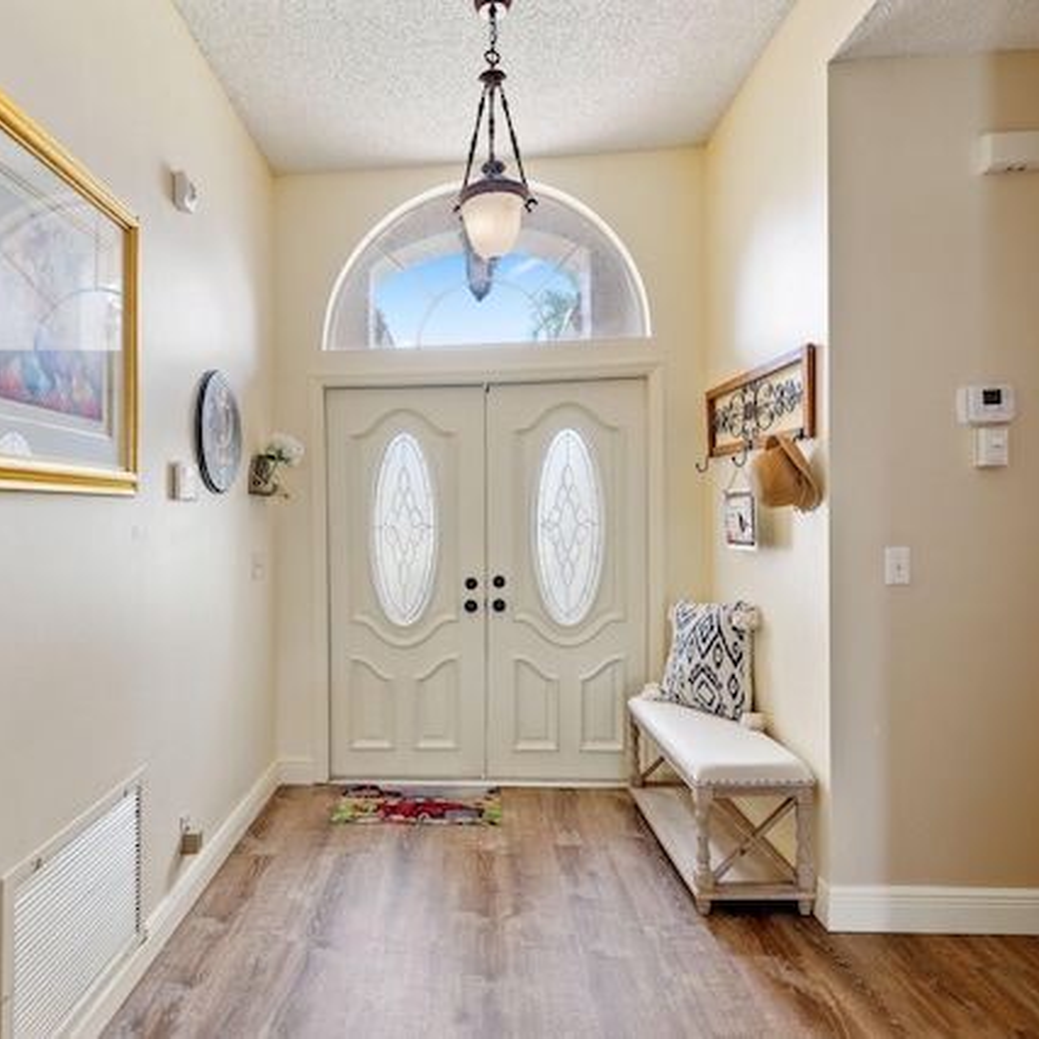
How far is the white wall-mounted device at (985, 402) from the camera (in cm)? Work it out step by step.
Edges: (956, 405), (1014, 405)
Physical size ~ 17.2 cm
Apparent size = 1014 - 956 = 58 px
Focal length ~ 740 px
Distance from the camera = focal length * physical size / apparent size = 740 * 17.2 / 58 = 219.4 cm
